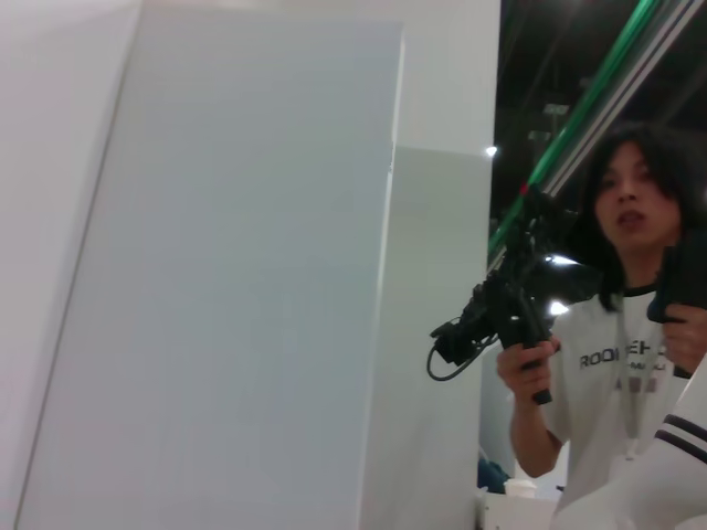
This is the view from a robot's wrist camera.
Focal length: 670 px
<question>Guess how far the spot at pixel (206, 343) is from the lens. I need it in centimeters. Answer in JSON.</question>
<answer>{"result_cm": 83.8}</answer>
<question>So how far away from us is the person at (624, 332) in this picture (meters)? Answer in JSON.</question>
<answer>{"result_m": 1.077}</answer>
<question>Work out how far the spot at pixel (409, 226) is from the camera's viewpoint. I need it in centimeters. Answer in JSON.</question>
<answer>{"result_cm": 202.4}</answer>
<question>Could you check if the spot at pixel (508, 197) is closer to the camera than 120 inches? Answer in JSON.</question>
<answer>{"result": false}</answer>
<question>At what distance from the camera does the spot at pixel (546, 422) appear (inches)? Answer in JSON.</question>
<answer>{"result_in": 44.5}</answer>
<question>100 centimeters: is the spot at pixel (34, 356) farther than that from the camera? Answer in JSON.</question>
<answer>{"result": false}</answer>
